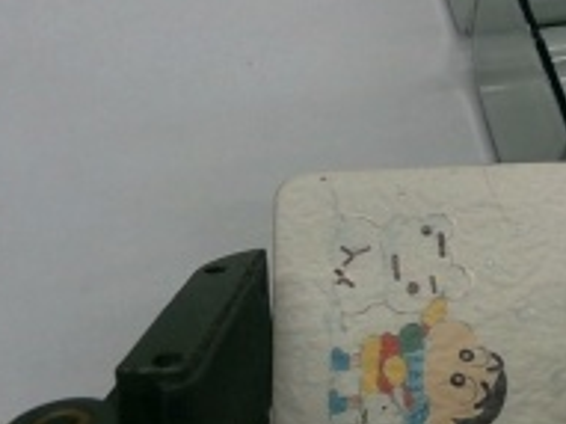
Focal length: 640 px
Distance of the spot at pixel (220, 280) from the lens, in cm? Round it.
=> 9 cm
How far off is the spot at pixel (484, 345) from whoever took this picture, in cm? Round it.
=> 8 cm
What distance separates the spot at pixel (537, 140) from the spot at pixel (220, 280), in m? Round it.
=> 0.07 m
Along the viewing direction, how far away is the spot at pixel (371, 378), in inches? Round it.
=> 3 in
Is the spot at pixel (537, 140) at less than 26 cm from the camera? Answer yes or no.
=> Yes
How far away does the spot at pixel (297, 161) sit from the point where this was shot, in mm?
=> 165 mm
